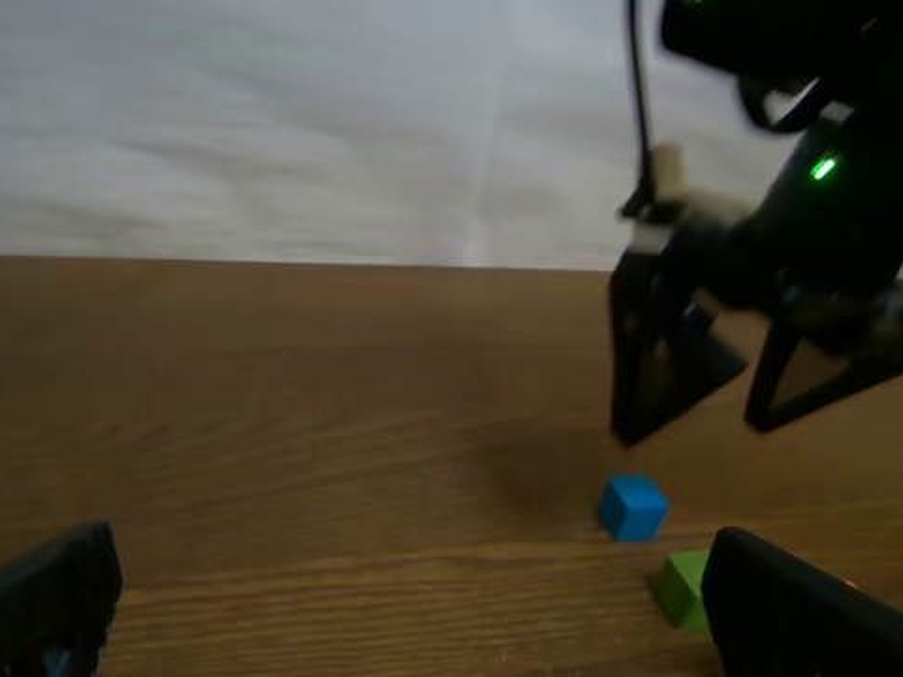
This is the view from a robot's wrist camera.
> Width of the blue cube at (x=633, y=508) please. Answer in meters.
0.038 m.
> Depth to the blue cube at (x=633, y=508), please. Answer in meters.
0.344 m.
